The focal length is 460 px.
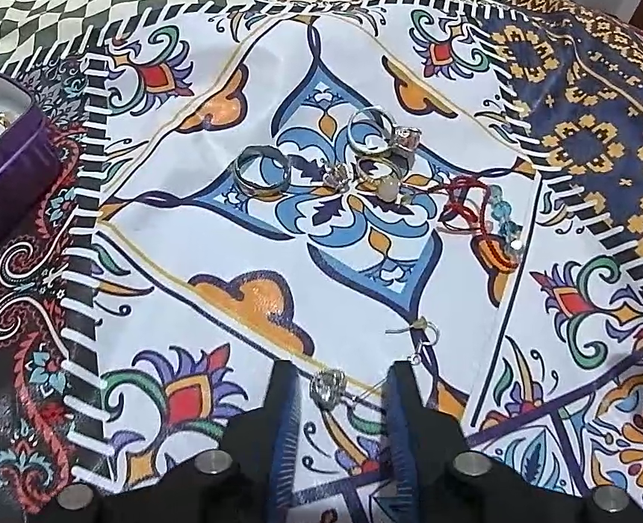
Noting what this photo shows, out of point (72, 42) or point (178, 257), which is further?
point (72, 42)

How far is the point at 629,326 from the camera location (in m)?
0.141

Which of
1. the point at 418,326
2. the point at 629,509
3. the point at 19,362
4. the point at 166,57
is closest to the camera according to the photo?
the point at 629,509

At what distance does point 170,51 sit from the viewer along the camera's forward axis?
17.8 cm

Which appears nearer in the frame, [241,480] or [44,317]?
[241,480]

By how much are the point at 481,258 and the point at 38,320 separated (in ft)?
0.494

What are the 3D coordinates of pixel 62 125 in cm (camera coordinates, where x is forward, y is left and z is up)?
(17.1, 11.3, 5.9)

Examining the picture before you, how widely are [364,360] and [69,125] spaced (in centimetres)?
15.5

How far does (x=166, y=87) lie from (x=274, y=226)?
8.4 centimetres

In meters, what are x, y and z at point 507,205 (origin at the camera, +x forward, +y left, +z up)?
(0.180, -0.077, 0.023)

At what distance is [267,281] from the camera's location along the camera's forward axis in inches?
5.58

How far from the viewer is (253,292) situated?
139mm

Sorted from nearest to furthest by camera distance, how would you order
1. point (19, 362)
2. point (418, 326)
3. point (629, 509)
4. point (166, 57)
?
point (629, 509) < point (19, 362) < point (418, 326) < point (166, 57)

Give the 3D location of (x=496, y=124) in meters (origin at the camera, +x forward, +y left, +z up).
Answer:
(0.207, -0.086, 0.068)

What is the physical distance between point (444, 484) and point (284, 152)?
0.444 ft

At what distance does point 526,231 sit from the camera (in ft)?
0.564

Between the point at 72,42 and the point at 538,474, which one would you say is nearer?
the point at 538,474

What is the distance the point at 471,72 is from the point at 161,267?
0.572 feet

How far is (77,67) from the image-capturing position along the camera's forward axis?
18.0 cm

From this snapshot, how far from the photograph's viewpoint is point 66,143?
16.6cm

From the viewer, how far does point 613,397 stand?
0.430 ft

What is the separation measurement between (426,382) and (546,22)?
264mm

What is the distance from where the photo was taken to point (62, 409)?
107 mm
